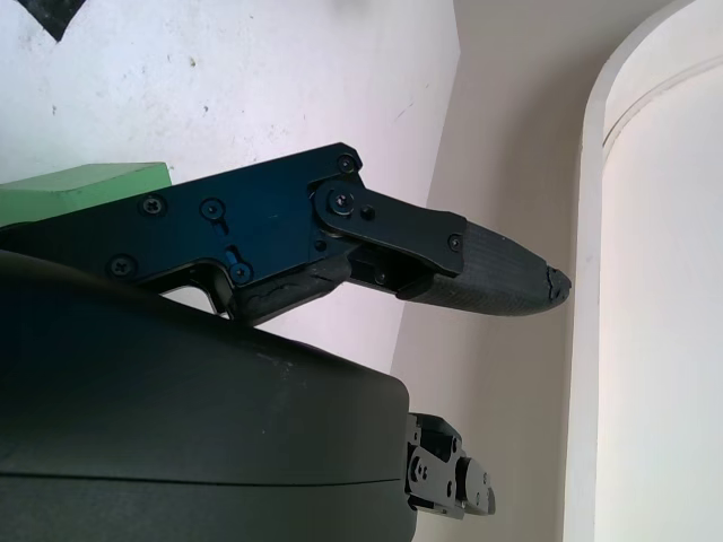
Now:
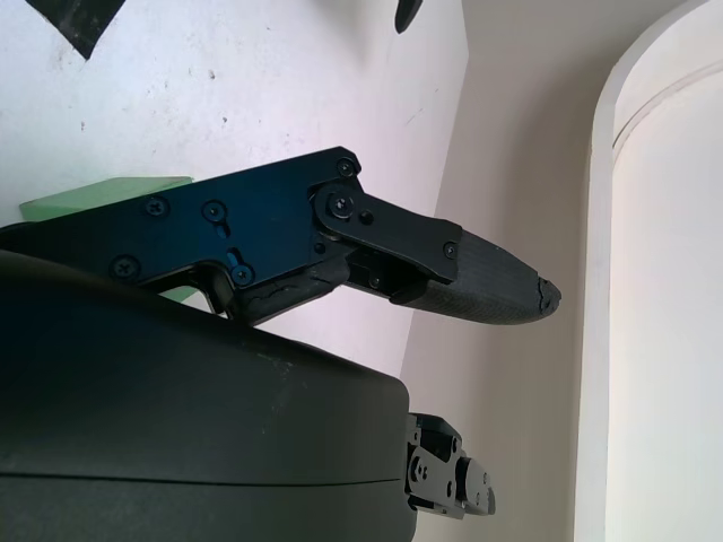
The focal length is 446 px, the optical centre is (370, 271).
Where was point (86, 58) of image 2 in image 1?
[57, 39]
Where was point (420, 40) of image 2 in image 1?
[409, 34]
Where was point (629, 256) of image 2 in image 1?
[620, 253]
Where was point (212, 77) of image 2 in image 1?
[193, 64]
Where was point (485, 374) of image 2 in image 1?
[476, 371]
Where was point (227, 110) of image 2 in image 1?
[209, 98]
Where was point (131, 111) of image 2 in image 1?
[106, 96]
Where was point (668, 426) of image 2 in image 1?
[658, 421]
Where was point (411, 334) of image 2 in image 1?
[401, 332]
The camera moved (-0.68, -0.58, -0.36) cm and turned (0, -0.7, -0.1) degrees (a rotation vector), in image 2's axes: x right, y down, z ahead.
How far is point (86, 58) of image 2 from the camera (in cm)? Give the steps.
In image 1: (57, 39)
Lens distortion: small
With the camera's turn undone = (57, 39) rotated by (0, 0.7, 0.1) degrees = (65, 40)
Parallax in x = 65 - 86 = -21 px
Pixels from centre = 65 - 370 = -305 px
Depth = (focal length * move right - pixels from centre * move ahead) / parallax = (446 * (-0.68) - (-305) * (-0.36)) / (-21) = (-303.28 - 109.8) / (-21) = -413.08 / (-21) = 19.7 cm
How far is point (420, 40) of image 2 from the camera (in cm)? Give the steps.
In image 1: (409, 34)
Lens distortion: small
With the camera's turn undone = (409, 34) rotated by (0, 0.7, 0.1) degrees = (415, 34)
Parallax in y = 34 - 40 = -6 px, too small to triangulate
Depth by eye ~ 64.7 cm
